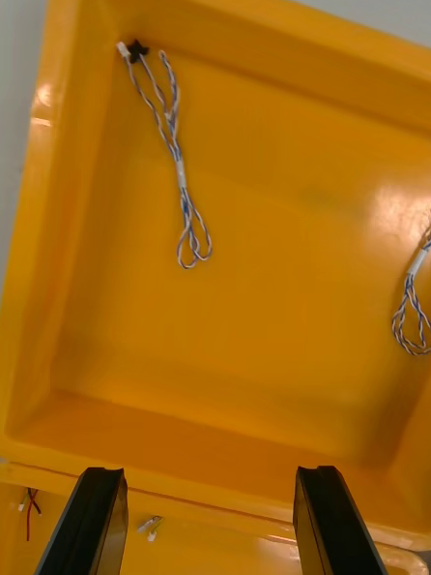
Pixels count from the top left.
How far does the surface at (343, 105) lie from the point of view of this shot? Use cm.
Around 26.6 centimeters.

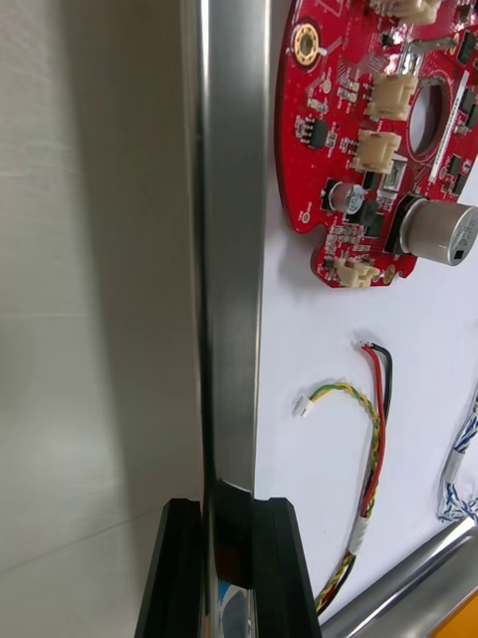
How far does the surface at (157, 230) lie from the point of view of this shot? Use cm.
Around 9.1 centimeters.

